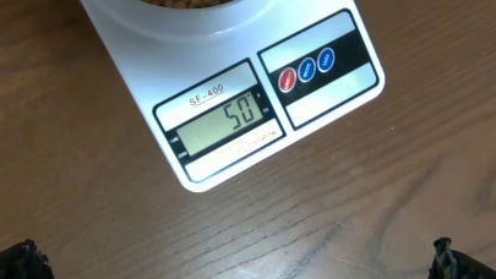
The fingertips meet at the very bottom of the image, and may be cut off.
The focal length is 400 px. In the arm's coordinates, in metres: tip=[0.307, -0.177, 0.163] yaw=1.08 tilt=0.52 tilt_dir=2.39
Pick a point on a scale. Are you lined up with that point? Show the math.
Scale: pixel (248, 70)
Where the gripper would land: (203, 192)
Gap right in the picture ≈ 0.026 m
Gap up in the picture ≈ 0.077 m
Picture right, in the arm's axes = (cos(yaw), sin(yaw)) = (cos(1.08), sin(1.08)) = (0.471, 0.882)
Picture up, in the arm's axes = (-sin(yaw), cos(yaw)) = (-0.882, 0.471)
Move = gap right × picture right + gap up × picture up = 0.026 × (0.471, 0.882) + 0.077 × (-0.882, 0.471) = (-0.056, 0.059) m
Target = tip + move = (0.307, -0.177) + (-0.056, 0.059) = (0.251, -0.118) m
Length of the move = √((-0.056)² + 0.059²) = 0.081 m
Lined up (within 0.02 m)? 0.081 ≥ 0.02, so no
